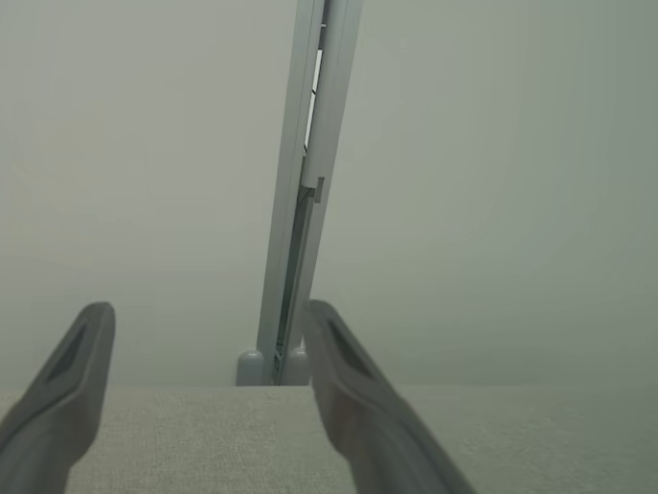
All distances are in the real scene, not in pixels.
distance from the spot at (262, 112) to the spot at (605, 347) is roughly 683mm
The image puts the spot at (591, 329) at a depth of 849mm.
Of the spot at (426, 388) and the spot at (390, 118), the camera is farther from the spot at (390, 118).
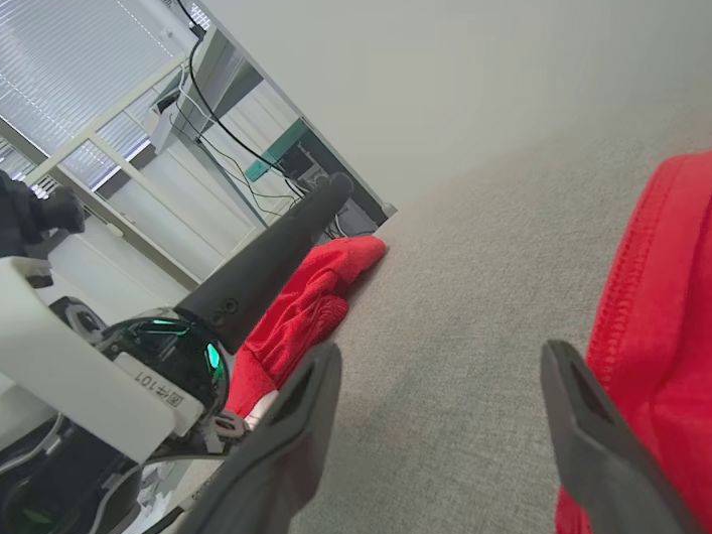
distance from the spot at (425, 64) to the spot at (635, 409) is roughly 822mm
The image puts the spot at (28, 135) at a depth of 2494mm.
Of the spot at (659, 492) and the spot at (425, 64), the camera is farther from the spot at (425, 64).
